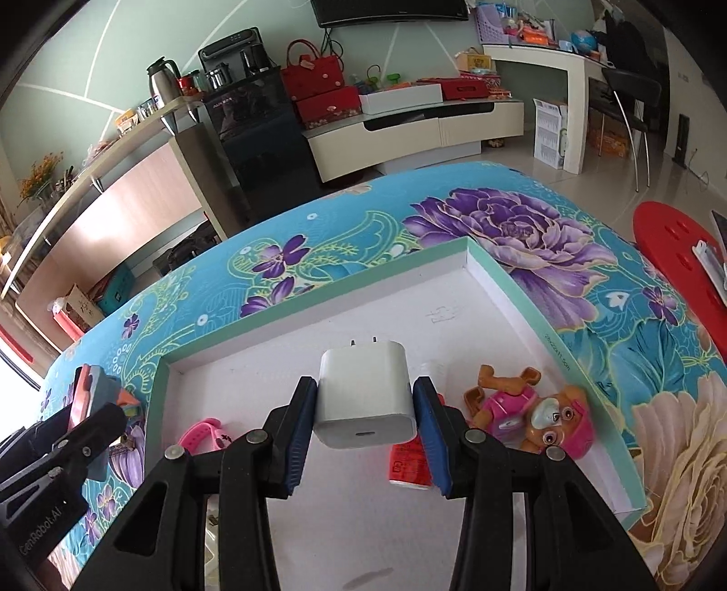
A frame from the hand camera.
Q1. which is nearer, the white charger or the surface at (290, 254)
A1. The white charger

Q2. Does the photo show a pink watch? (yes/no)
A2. Yes

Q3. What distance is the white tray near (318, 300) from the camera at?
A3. 21.1cm

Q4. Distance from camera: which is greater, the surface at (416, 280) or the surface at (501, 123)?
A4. The surface at (501, 123)

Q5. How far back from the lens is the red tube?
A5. 12.2cm

